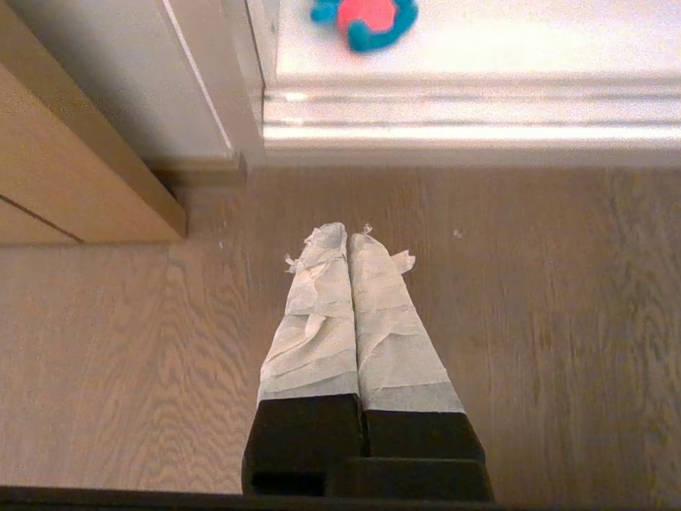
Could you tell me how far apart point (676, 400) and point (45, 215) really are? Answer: 83.2 cm
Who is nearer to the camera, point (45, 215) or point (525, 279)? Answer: point (45, 215)
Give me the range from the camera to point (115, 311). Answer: 63.2 cm
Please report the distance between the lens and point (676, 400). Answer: 63.1 cm
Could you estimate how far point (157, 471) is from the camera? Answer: 58.2 cm
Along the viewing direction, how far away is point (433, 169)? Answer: 70.3 cm
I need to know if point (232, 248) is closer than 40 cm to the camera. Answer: nope
